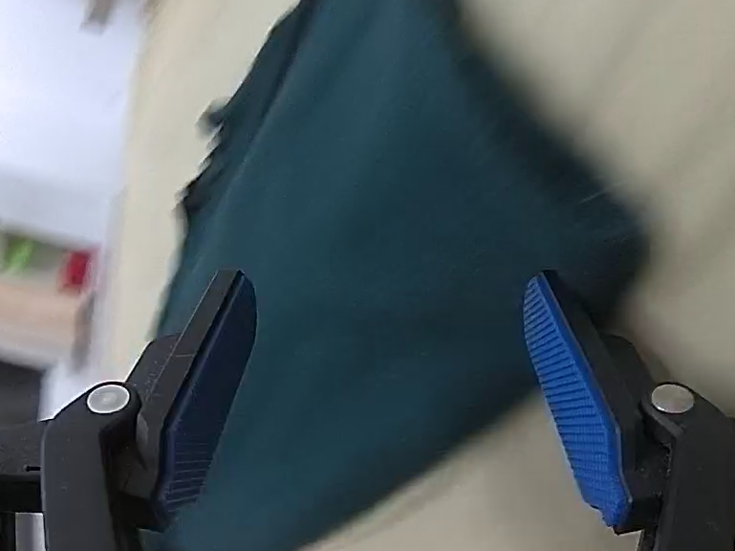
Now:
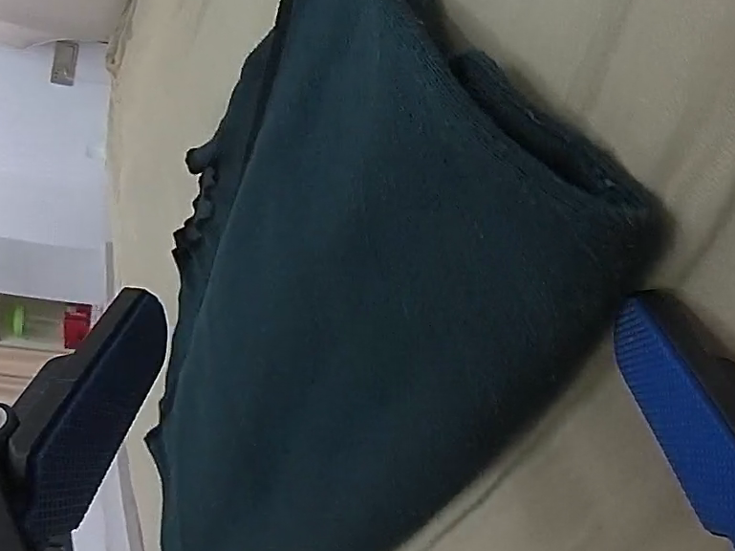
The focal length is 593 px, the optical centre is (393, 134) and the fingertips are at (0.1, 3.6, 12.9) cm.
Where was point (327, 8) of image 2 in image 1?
out of view
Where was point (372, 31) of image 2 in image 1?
[393, 19]
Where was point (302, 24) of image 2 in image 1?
[329, 1]
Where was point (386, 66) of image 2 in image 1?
[402, 55]
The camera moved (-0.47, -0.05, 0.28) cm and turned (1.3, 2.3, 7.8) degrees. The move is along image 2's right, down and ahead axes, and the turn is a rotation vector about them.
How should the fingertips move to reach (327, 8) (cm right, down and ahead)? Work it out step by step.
Same point in image 1: out of view, so can't triangulate
Estimated depth ~ 25.9 cm
Right of the camera = (x - centre x) * depth / focal length = (327 - 393) * 25.9 / 593 = -2.9 cm
Down from the camera = (y - centre y) * depth / focal length = (8 - 134) * 25.9 / 593 = -5.5 cm
From the fingertips = (right, down, depth) - fingertips = (-2.9, -5.5, 25.9) - (0.1, 3.6, 12.9) = (-3.0, -9.1, 13.0) cm
Between the fingers? no
